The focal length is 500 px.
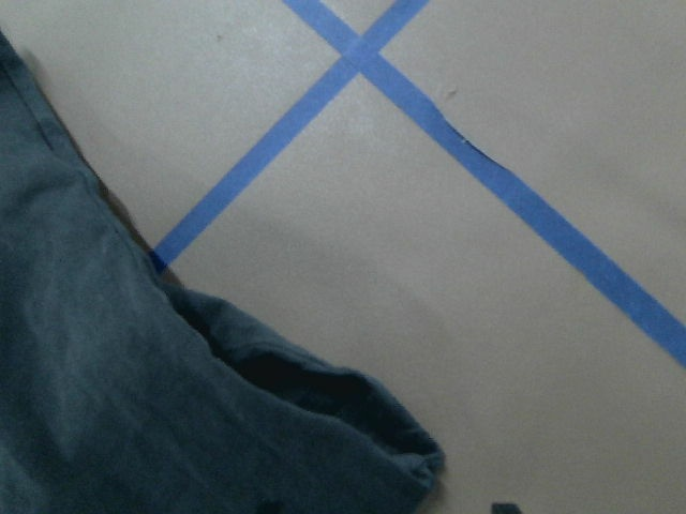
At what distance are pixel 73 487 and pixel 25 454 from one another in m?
0.021

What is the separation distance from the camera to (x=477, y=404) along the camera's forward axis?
163 millimetres

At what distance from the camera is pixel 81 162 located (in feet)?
0.671

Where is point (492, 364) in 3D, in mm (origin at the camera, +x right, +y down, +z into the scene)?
(49, 36, 164)

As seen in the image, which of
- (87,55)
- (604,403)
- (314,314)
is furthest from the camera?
(87,55)

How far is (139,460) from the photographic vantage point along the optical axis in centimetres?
16.2

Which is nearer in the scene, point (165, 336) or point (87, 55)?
point (165, 336)

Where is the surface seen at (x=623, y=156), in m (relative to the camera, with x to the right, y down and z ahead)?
(0.092, -0.033, 0.163)

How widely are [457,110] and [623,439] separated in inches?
4.75

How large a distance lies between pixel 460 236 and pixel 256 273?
77mm

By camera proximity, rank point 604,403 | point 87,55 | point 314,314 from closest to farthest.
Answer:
1. point 604,403
2. point 314,314
3. point 87,55

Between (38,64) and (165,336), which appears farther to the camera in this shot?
(38,64)

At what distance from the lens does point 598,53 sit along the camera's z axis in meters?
0.170

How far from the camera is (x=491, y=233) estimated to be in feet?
0.556

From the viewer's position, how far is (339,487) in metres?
0.158

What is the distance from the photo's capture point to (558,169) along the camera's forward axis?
16.7 cm

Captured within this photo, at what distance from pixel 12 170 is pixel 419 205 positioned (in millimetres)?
159

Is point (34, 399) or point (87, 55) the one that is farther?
point (87, 55)

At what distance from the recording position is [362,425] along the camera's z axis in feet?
0.545

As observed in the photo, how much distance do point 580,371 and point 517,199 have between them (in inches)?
2.33

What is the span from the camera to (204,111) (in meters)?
0.204

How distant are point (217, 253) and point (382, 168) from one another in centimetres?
7.2

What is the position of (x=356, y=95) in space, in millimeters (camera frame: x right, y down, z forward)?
(5, -61, 189)
